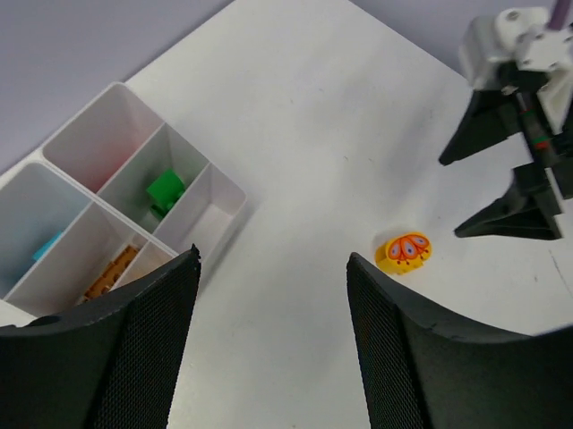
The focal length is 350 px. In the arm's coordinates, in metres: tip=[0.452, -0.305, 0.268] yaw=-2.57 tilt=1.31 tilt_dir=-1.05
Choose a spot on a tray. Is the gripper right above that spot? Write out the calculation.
Tray: pixel (226, 198)
Going straight down, the gripper lands at: (237, 329)
Error right in the image ≈ -0.023 m
Error up in the image ≈ 0.134 m
Image right, in the arm's axes = (cos(yaw), sin(yaw)) = (cos(-2.57), sin(-2.57)) = (-0.841, -0.541)
Image up, in the arm's axes = (-sin(yaw), cos(yaw)) = (0.541, -0.841)
Move = error right × image right + error up × image up = -0.023 × (-0.841, -0.541) + 0.134 × (0.541, -0.841) = (0.092, -0.100) m
New position = tip + move = (0.452, -0.305) + (0.092, -0.100) = (0.544, -0.405) m
Distance to move = √(0.092² + (-0.100)²) = 0.136 m
Lined up (within 0.02 m)? 0.136 ≥ 0.02, so no
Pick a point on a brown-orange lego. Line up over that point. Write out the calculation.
Brown-orange lego: pixel (111, 269)
Going straight down, the gripper lands at: (237, 329)
Error right in the image ≈ -0.131 m
Error up in the image ≈ 0.050 m
Image right, in the arm's axes = (cos(yaw), sin(yaw)) = (cos(-2.57), sin(-2.57)) = (-0.841, -0.541)
Image up, in the arm's axes = (-sin(yaw), cos(yaw)) = (0.541, -0.841)
Move = error right × image right + error up × image up = -0.131 × (-0.841, -0.541) + 0.050 × (0.541, -0.841) = (0.137, 0.029) m
New position = tip + move = (0.452, -0.305) + (0.137, 0.029) = (0.589, -0.276) m
Distance to move = √(0.137² + 0.029²) = 0.140 m
Already lined up (within 0.02 m)? 0.140 ≥ 0.02, so no
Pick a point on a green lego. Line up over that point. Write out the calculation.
Green lego: pixel (166, 189)
Going straight down, the gripper lands at: (237, 329)
Error right in the image ≈ -0.083 m
Error up in the image ≈ 0.121 m
Image right, in the arm's axes = (cos(yaw), sin(yaw)) = (cos(-2.57), sin(-2.57)) = (-0.841, -0.541)
Image up, in the arm's axes = (-sin(yaw), cos(yaw)) = (0.541, -0.841)
Move = error right × image right + error up × image up = -0.083 × (-0.841, -0.541) + 0.121 × (0.541, -0.841) = (0.135, -0.057) m
New position = tip + move = (0.452, -0.305) + (0.135, -0.057) = (0.587, -0.362) m
Distance to move = √(0.135² + (-0.057)²) = 0.147 m
Already lined up (within 0.02 m)? 0.147 ≥ 0.02, so no
